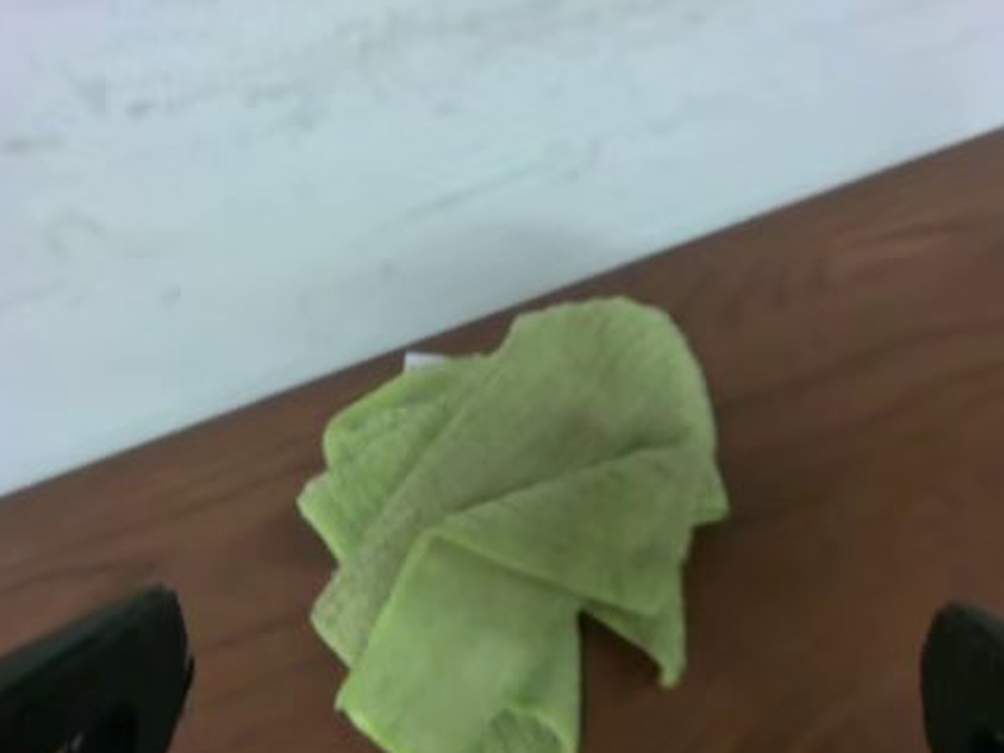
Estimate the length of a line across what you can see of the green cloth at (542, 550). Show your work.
True span ~ 16.2 cm
Edge pixels: (313, 612), (726, 502)
Span in pixels = sqrt((726 - 313)**2 + (612 - 502)**2) = 427 px
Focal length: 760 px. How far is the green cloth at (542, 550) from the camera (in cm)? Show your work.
Distance = focal length * true span / span in pixels = 760 * 16.2 / 427 = 28.8 cm
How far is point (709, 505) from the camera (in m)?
0.296
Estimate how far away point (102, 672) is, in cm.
7.9
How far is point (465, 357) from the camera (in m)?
0.372
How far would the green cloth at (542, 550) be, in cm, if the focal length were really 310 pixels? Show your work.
Distance = focal length * true span / span in pixels = 310 * 16.2 / 427 = 11.8 cm
